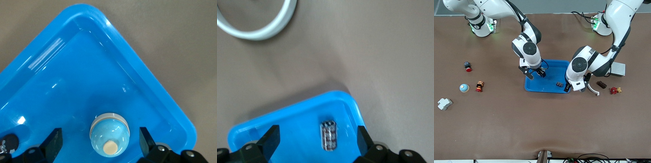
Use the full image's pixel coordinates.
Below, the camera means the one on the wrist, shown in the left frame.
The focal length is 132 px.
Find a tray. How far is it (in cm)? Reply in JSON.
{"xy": [101, 44], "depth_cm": 19.0}
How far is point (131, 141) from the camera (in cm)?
22.4
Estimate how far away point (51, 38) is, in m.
0.160
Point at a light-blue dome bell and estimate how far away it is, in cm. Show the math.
Position in the image: (109, 134)
Endpoints: (89, 135), (129, 135)
Span in pixels = 129 - 89 = 40 px
Actual span ≈ 6.1 cm
Distance from the camera = focal length · actual span / span in pixels = 132 · 6.1 / 40 = 20.1 cm
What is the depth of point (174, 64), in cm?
20.1
